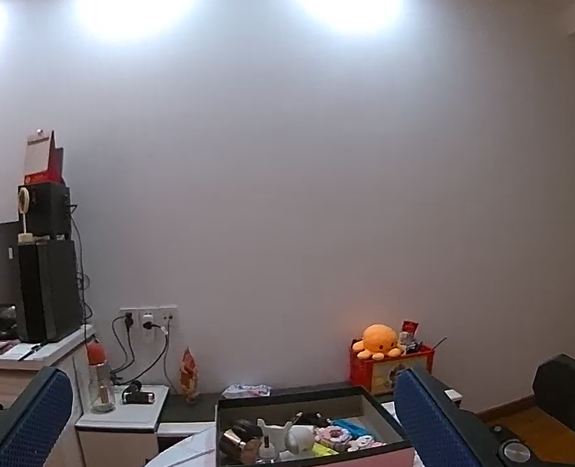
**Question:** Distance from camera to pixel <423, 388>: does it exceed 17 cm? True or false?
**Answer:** False.

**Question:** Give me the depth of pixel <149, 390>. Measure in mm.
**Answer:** I'd say 1463 mm.

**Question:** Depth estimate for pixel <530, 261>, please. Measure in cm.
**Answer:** It's 187.2 cm away.

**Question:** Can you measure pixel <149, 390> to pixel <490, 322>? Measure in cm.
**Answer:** It comes to 168.7 cm.

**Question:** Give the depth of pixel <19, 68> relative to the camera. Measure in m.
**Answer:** That's 1.463 m.

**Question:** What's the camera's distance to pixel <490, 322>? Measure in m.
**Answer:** Close to 1.815 m.

